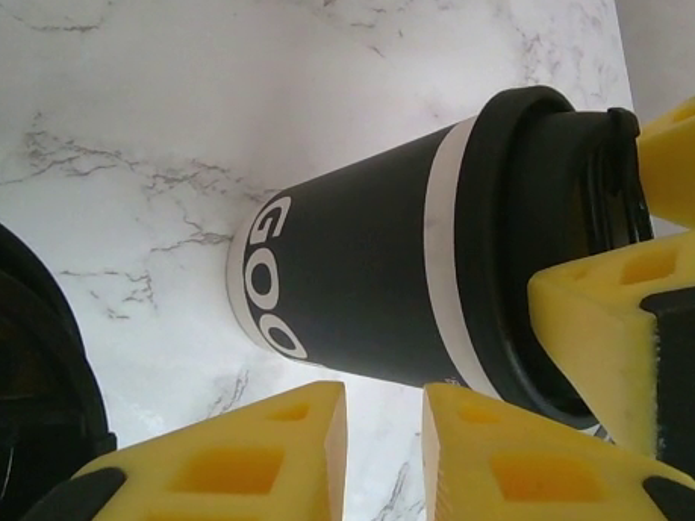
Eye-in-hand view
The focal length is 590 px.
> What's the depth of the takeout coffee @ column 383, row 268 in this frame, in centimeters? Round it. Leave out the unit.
15
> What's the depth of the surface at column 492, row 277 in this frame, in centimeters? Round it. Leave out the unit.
13
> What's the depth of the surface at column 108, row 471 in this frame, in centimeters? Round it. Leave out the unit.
7
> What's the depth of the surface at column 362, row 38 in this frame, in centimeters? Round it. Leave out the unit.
27
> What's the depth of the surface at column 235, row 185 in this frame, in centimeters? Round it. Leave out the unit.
21
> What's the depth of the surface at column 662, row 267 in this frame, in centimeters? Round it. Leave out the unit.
10
